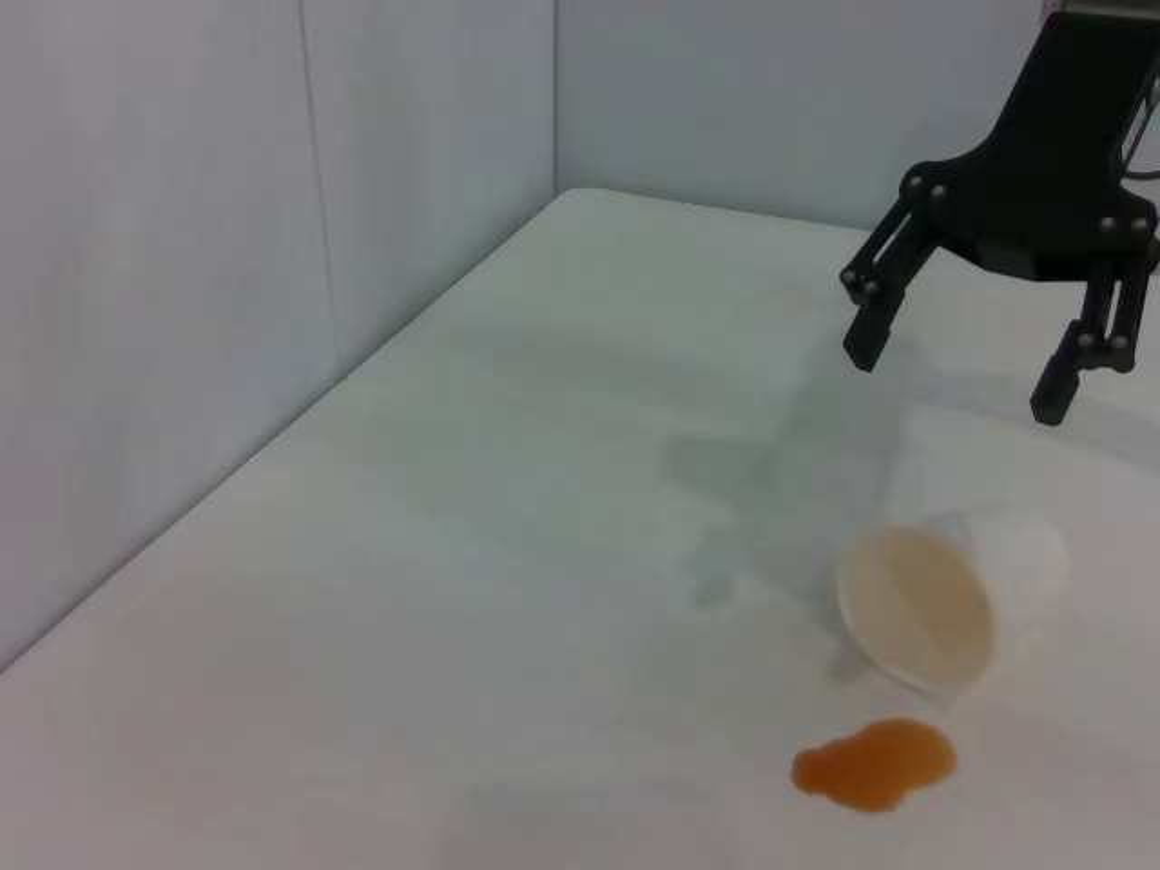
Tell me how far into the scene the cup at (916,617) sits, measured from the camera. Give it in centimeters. 48.4
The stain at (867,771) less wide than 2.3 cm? No.
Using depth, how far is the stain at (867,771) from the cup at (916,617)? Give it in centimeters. 8.0
